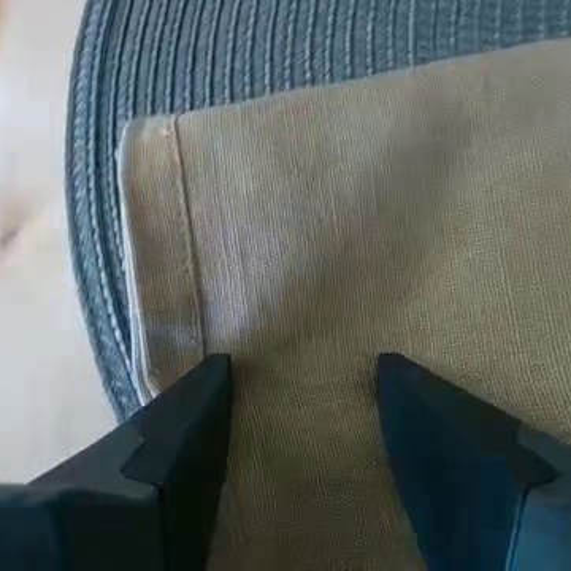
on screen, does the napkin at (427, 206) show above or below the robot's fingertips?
above

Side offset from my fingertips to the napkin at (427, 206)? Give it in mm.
27 to the right

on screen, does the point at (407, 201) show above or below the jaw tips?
above

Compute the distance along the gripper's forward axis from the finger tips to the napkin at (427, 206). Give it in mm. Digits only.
15

